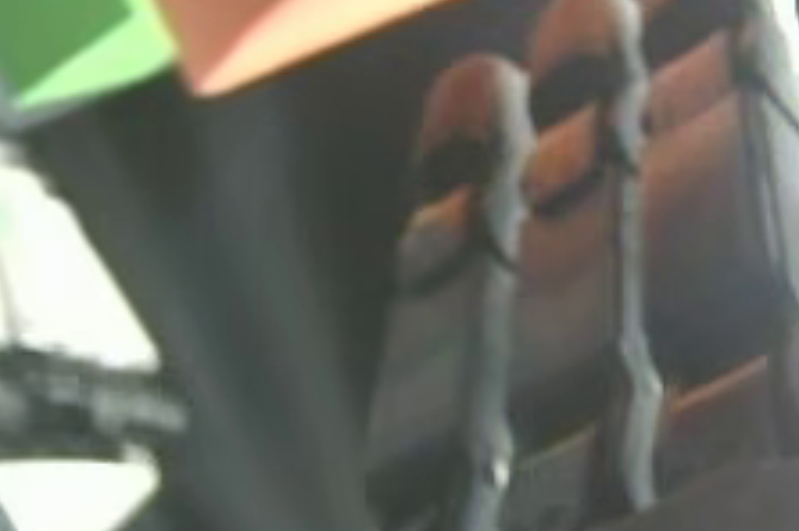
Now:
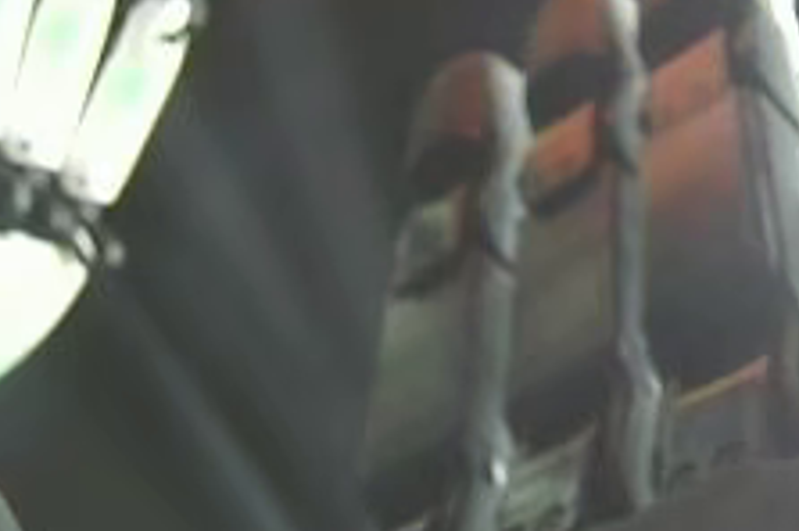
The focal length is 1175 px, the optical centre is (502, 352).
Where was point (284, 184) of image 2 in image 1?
[230, 274]
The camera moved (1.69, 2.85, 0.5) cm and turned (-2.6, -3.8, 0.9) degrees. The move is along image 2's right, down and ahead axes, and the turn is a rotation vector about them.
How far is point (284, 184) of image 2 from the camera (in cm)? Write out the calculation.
Match in image 1: (230, 274)
Lens distortion: small
Without the rotation = (230, 274) rotated by (2.6, 3.8, -0.9) degrees = (308, 225)
Disparity in y = 225 − 184 = 41 px
Pixels from centre = 225 − 352 = -127 px
Depth = (focal length × move down − pixels from centre × move ahead) ÷ disparity = (1175 × 2.85 − (-127) × 0.5) ÷ 41 = (3348.75 − (-63.5)) ÷ 41 = 3412.25 ÷ 41 = 83.2 cm
